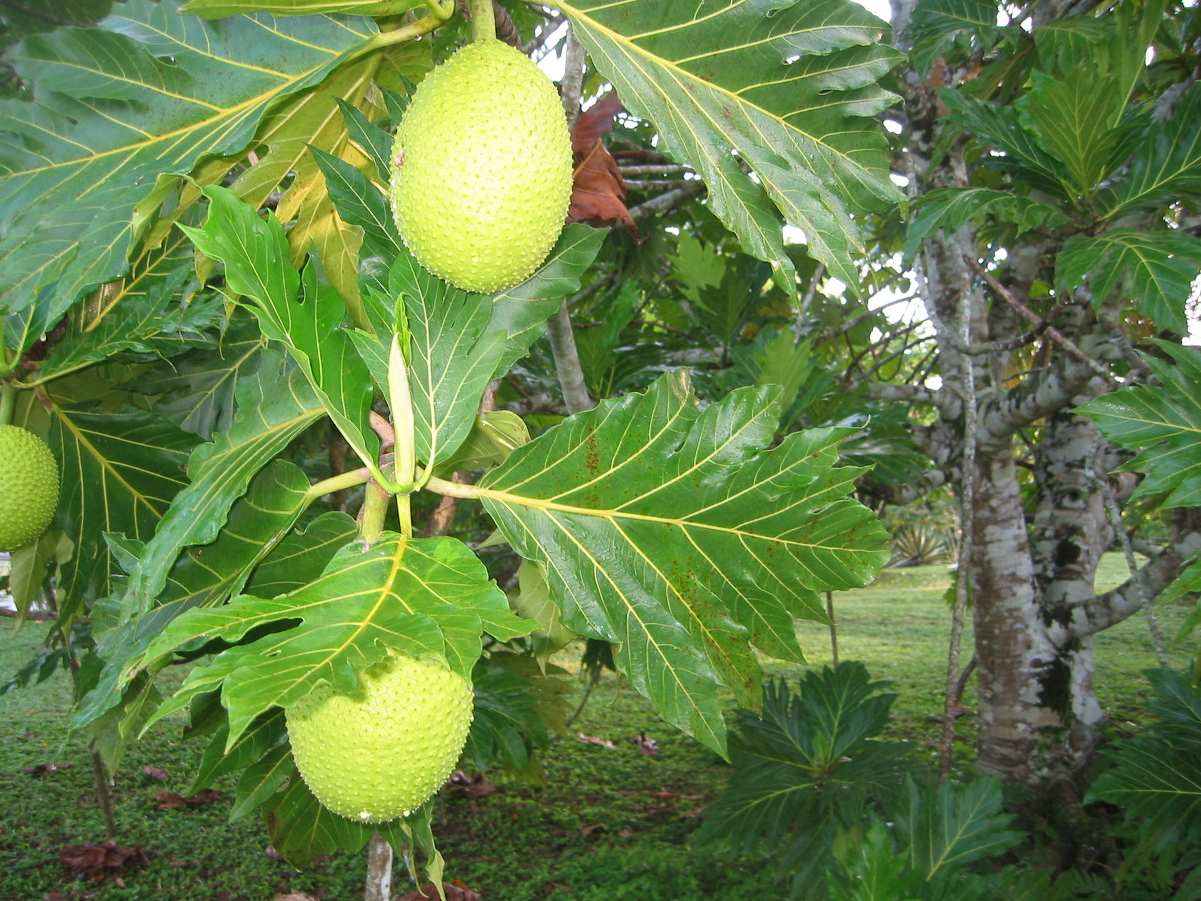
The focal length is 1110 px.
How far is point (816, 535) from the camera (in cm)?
85.4
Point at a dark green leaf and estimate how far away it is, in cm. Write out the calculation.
Pixel: (685, 536)
Opposite edges: (490, 471), (865, 583)
Span in the image = √((865 - 490)² + (583 - 471)²) = 391 px
Actual span ≈ 28.8 cm
Depth = focal length · actual span / span in the image = 1110 · 28.8 / 391 = 81.8 cm
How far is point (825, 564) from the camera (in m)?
0.85
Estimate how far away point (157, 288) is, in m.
1.07
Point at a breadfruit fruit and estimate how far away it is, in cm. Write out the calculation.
Pixel: (481, 169)
Opposite edges: (475, 290), (491, 40)
Span in the image = √((491 - 475)² + (290 - 40)²) = 251 px
Actual span ≈ 16.5 cm
Depth = focal length · actual span / span in the image = 1110 · 16.5 / 251 = 73.0 cm
